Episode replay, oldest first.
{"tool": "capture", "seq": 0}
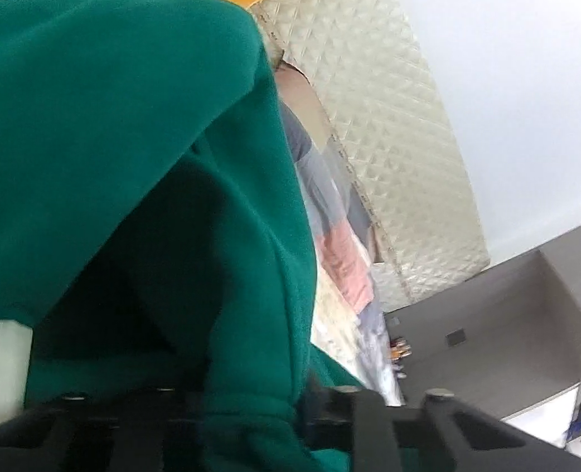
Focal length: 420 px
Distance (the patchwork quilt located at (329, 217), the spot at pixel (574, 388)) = 135 centimetres
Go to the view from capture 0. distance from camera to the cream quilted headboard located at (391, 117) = 114 centimetres
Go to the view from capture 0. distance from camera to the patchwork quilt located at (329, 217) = 88 centimetres
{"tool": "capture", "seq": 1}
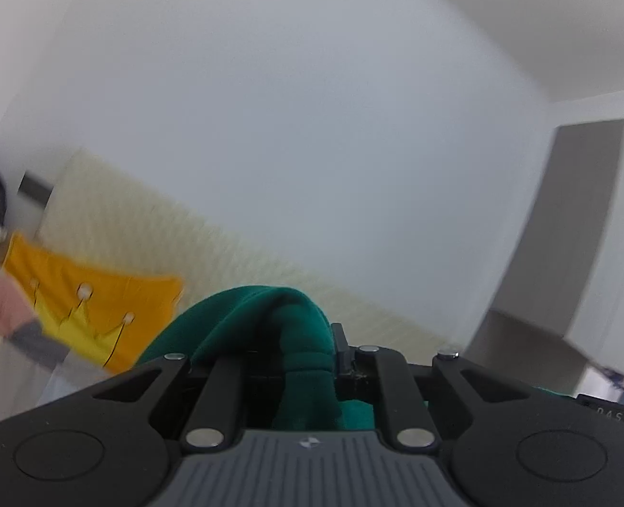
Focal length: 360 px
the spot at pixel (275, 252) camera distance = 125 centimetres
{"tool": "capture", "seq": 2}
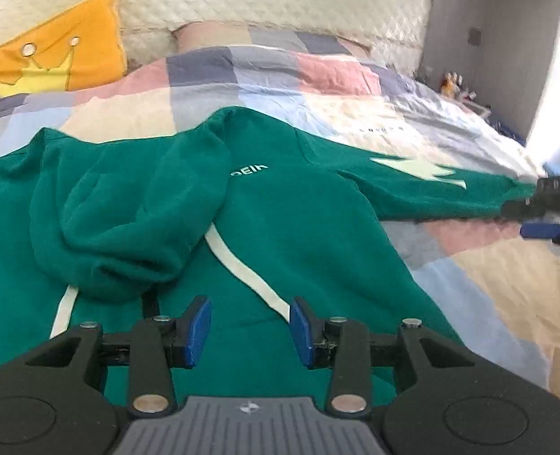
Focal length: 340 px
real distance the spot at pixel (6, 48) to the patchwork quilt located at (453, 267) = 126 centimetres
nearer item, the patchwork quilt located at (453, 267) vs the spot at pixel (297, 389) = the spot at pixel (297, 389)
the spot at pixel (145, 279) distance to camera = 26 centimetres
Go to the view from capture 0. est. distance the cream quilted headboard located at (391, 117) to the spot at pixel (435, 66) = 23 centimetres
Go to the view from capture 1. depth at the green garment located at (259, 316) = 10 centimetres
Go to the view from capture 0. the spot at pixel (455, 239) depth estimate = 138 centimetres
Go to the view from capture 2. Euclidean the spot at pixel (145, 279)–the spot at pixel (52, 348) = 19 centimetres
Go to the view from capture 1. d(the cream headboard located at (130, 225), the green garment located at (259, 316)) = 115 centimetres
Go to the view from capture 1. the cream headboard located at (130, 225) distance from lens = 109 centimetres
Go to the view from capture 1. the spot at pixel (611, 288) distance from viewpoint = 116 centimetres
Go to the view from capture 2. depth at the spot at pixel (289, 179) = 41 centimetres
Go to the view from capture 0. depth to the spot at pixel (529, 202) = 140 centimetres
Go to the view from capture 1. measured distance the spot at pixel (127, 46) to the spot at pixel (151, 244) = 79 centimetres
